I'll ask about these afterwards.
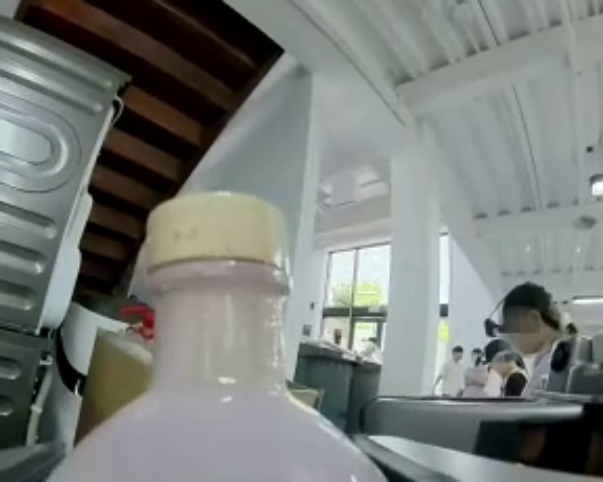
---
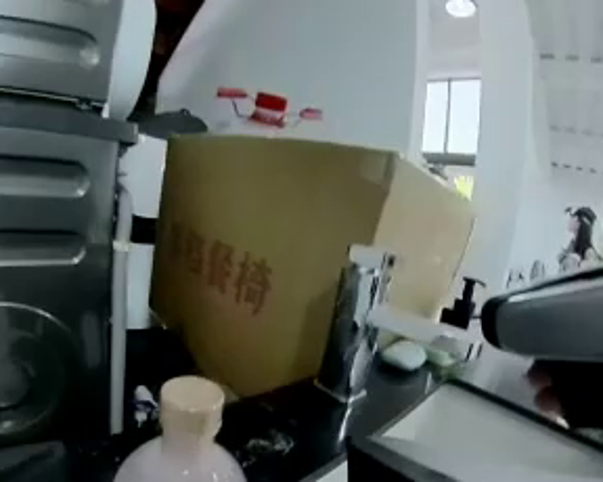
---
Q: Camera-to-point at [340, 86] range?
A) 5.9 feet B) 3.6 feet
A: B
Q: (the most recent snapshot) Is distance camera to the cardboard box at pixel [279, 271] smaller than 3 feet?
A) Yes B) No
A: A
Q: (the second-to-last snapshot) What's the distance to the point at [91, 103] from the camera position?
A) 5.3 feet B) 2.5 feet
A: B
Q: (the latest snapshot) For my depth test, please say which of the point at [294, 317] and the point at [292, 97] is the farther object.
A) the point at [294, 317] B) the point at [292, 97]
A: B
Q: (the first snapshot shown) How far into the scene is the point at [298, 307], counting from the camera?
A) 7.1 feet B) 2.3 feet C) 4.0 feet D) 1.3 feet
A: C
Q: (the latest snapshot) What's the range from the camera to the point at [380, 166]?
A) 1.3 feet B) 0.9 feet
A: A
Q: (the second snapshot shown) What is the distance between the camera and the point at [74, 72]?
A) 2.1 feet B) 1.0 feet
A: B
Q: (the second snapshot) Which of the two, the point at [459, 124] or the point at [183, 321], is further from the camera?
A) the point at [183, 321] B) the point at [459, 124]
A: B
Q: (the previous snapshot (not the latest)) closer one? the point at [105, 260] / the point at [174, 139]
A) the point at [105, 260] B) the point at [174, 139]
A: B
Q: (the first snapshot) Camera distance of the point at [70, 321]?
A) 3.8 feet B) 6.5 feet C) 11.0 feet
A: A
